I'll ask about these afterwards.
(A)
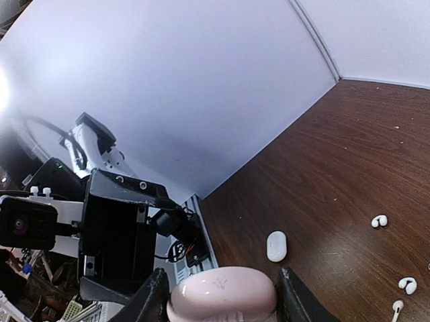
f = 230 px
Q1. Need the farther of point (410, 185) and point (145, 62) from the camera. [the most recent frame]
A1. Point (145, 62).

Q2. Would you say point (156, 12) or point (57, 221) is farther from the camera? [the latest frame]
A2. Point (156, 12).

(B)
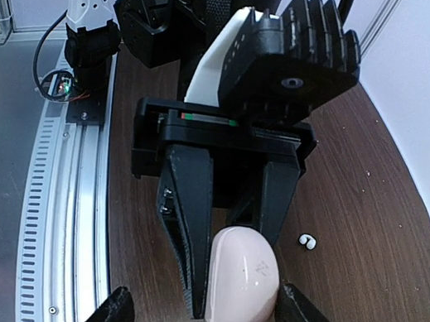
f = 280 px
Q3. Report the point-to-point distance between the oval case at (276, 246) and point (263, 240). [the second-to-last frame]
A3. 6.0 centimetres.

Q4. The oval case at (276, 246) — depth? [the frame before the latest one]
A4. 40.4 centimetres.

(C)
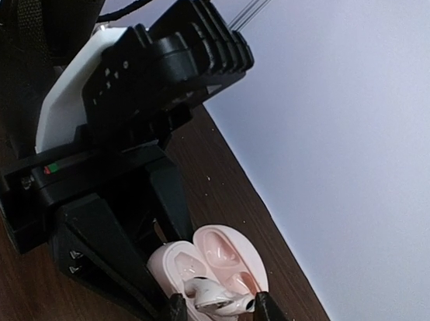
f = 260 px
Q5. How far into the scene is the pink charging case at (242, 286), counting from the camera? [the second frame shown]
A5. 9.8 centimetres.

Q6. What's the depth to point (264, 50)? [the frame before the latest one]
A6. 6.8 centimetres.

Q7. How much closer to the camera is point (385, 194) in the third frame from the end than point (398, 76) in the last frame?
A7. 20.4 centimetres.

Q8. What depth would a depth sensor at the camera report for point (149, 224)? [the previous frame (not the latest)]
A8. 38.4 centimetres.

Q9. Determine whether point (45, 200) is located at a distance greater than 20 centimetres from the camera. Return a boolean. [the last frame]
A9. False

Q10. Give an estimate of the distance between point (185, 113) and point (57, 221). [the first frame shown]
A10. 59.3 centimetres.

